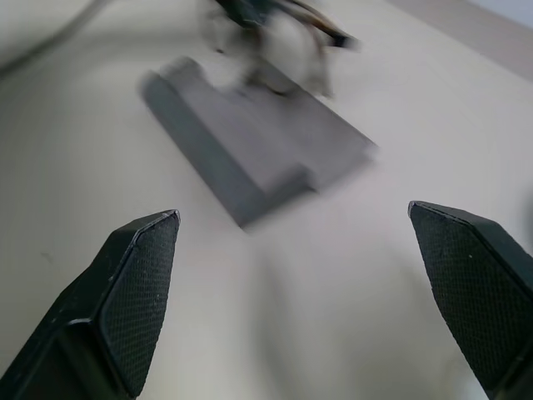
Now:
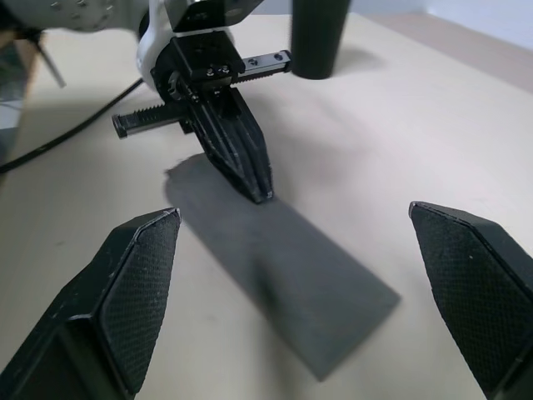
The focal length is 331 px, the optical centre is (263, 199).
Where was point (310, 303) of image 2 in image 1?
[234, 209]
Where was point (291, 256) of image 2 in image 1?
[221, 173]
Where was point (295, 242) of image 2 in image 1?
[224, 161]
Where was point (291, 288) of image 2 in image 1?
[218, 198]
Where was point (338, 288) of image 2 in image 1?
[259, 197]
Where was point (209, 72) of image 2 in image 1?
moved
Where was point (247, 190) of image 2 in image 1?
moved
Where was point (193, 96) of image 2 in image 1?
moved
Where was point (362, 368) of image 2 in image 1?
[272, 253]
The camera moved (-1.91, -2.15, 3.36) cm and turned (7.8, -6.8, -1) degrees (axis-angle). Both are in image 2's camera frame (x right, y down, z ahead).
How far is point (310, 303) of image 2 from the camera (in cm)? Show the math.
In image 1: (234, 209)
Lens distortion: small
Corrected for the turn = (234, 209) rotated by (-7.8, 6.8, 1) degrees = (273, 254)
Shift in y = 254 − 303 = -49 px
Pixels from centre = 254 − 199 = 55 px
Depth = (focal length × move down − pixels from centre × move ahead) / shift = (331 × (-2.15) − 55 × 3.36) / (-49) = (-711.65 − 184.8) / (-49) = -896.45 / (-49) = 18.3 cm
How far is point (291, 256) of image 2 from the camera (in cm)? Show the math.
In image 1: (221, 173)
Lens distortion: small
Corrected for the turn = (221, 173) rotated by (-7.8, 6.8, 1) degrees = (261, 218)
Shift in y = 218 − 256 = -38 px
Pixels from centre = 218 − 199 = 19 px
Depth = (focal length × move down − pixels from centre × move ahead) / shift = (331 × (-2.15) − 19 × 3.36) / (-38) = (-711.65 − 63.84) / (-38) = -775.49 / (-38) = 20.4 cm
